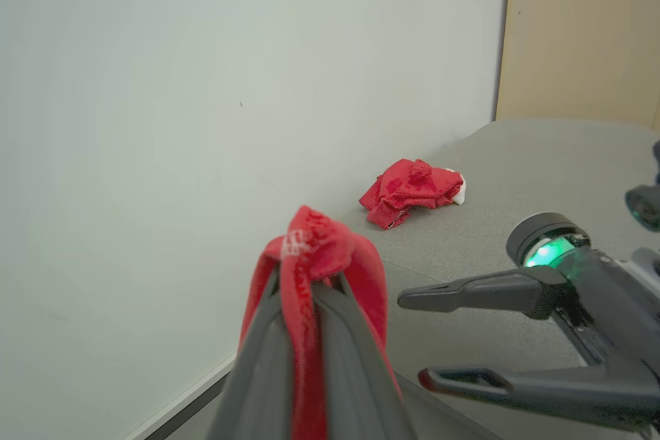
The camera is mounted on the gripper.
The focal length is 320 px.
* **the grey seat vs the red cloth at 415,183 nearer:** the red cloth
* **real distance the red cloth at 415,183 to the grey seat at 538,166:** 13.6 inches
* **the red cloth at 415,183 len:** 7.2 inches
